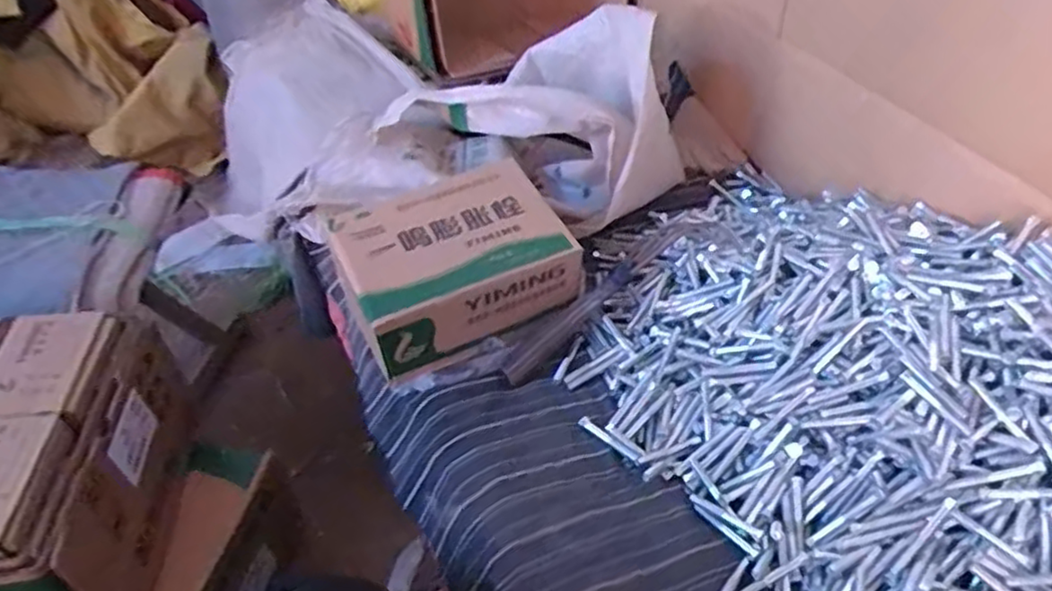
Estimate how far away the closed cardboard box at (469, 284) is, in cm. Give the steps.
Edges: (350, 307), (572, 233)
True size ≈ 20.0 cm
Apparent size = √((572 − 350)² + (307 − 233)²) = 234 px
Focal length ≈ 680 px
Distance = focal length × true size / apparent size = 680 × 20.0 / 234 = 58.1 cm
